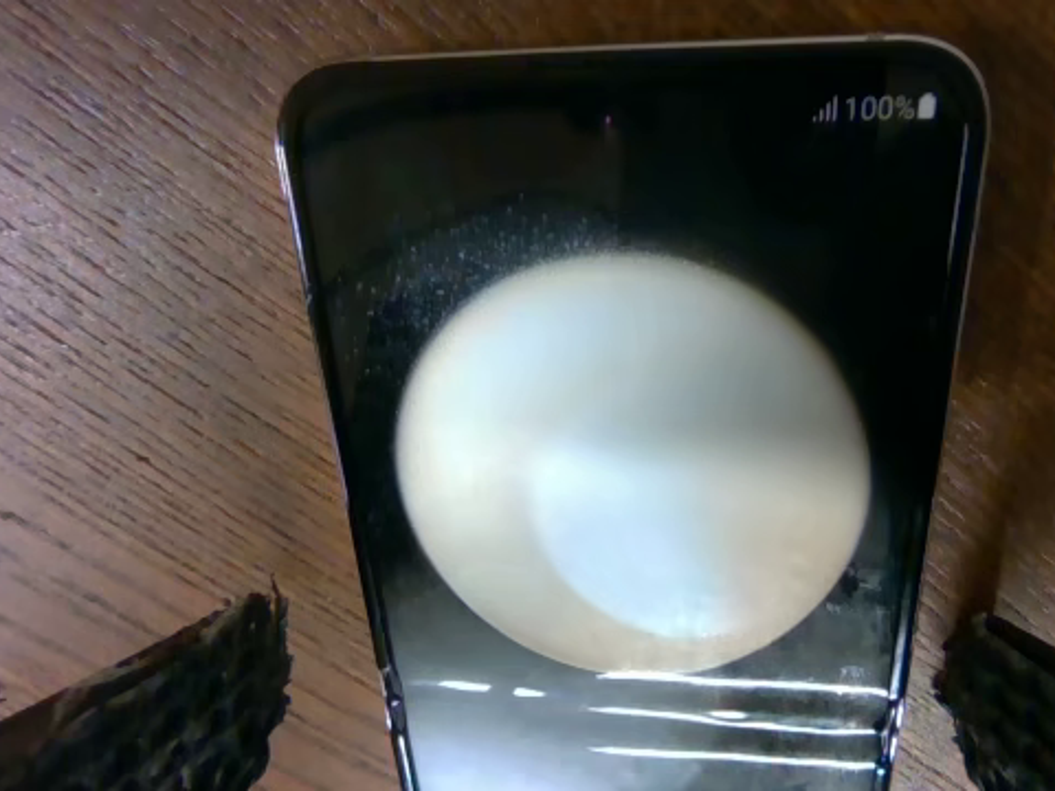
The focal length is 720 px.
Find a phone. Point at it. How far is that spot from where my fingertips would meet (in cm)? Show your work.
Where the fingertips would meet: pixel (625, 651), depth ≈ 9.5 cm
Phone: pixel (631, 330), depth ≈ 8.2 cm
Ahead = object depth - fingertip depth = 8.2 - 9.5 = -1.3 cm
Right of the fingertips ≈ 0.1 cm
Down from the fingertips ≈ -4.1 cm
Total distance = sqrt(ahead^2 + right^2 + down^2) = sqrt((-1.3)^2 + 0.1^2 + (-4.1)^2) = 4.3 cm
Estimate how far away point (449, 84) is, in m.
0.077
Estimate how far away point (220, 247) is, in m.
0.095
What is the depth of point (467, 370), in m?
0.086
